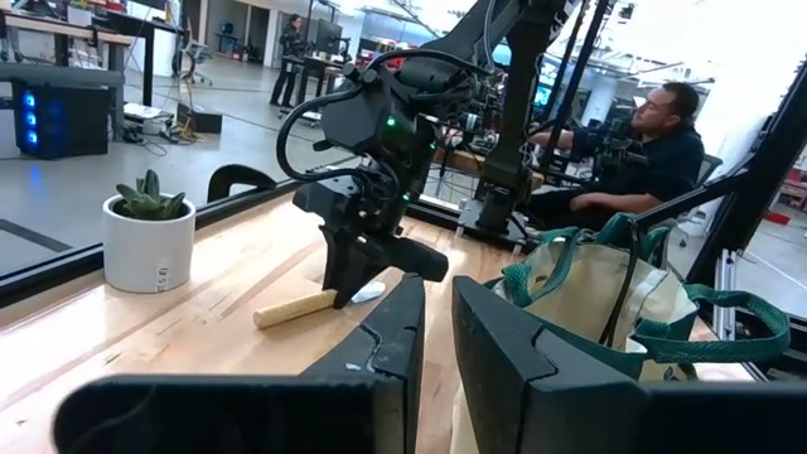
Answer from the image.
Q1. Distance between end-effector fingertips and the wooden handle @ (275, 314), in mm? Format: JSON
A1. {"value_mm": 312}

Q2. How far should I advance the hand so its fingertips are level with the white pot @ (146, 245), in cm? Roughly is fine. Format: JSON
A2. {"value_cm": 25}

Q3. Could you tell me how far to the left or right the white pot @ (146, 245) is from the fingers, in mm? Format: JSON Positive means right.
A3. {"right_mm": -252}

